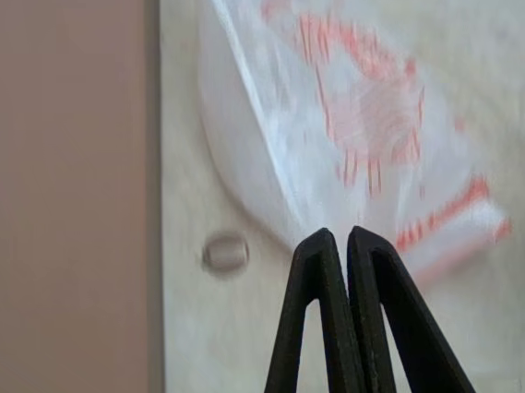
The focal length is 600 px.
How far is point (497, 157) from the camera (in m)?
0.82
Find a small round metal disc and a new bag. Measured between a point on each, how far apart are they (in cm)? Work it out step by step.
Small round metal disc: at (226, 254), depth ≈ 76.3 cm
New bag: at (339, 110), depth ≈ 71.7 cm
Gap in the image plane ≈ 22.1 cm
Depth gap = 76.3 - 71.7 = 4.6 cm
Distance = sqrt(gap in the image plane^2 + depth gap^2) = sqrt(22.1^2 + 4.6^2) = 22.6 cm
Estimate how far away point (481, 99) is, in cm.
85.9
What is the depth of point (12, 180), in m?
0.51
